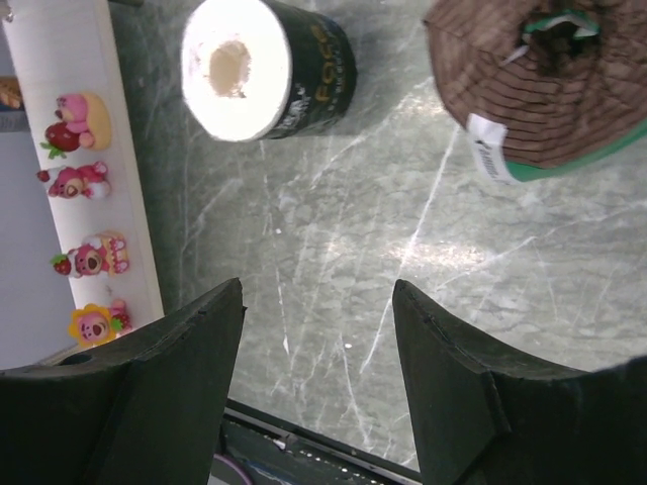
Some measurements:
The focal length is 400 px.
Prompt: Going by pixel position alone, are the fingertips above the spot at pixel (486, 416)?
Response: yes

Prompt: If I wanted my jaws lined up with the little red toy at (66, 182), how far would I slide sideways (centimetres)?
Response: 28.2 centimetres left

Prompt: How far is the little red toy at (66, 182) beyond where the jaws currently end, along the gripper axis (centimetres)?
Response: approx. 23.6 centimetres

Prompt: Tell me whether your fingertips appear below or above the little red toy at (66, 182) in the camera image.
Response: below

